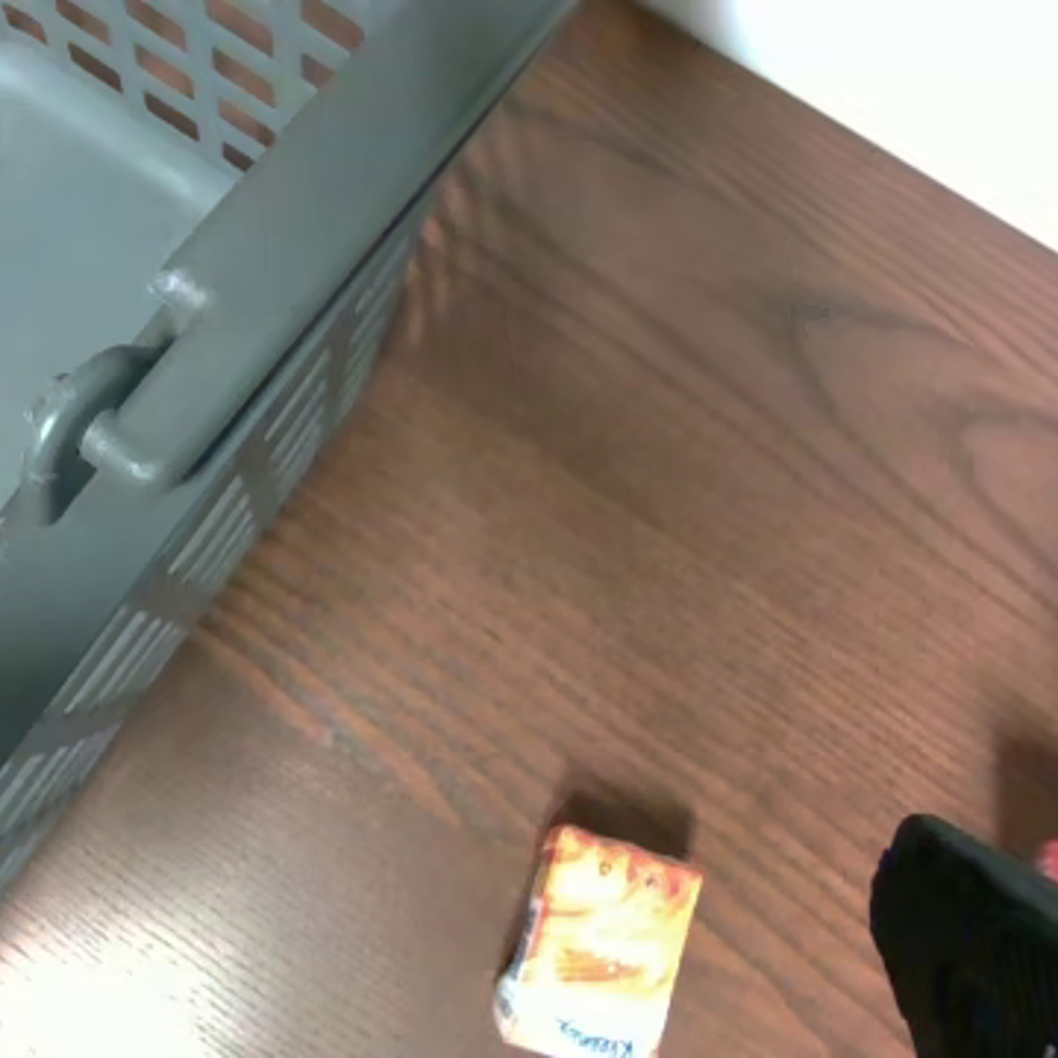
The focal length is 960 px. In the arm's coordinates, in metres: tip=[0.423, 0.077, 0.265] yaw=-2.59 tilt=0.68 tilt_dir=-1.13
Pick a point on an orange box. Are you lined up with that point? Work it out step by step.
Orange box: at (589, 983)
Where the gripper would land if lowered straight down: (350, 779)
Gap right in the image ≈ 0.082 m
Gap up in the image ≈ -0.066 m
Image right, in the arm's axes = (cos(yaw), sin(yaw)) = (cos(-2.59), sin(-2.59)) = (-0.852, -0.524)
Image up, in the arm's axes = (-sin(yaw), cos(yaw)) = (0.524, -0.852)
Move = gap right × image right + gap up × image up = 0.082 × (-0.852, -0.524) + (-0.066) × (0.524, -0.852) = (-0.104, 0.013) m
Target = tip + move = (0.423, 0.077) + (-0.104, 0.013) = (0.319, 0.090) m
Distance to move = √((-0.104)² + 0.013²) = 0.105 m
Lined up (within 0.02 m)? 0.105 ≥ 0.02, so no
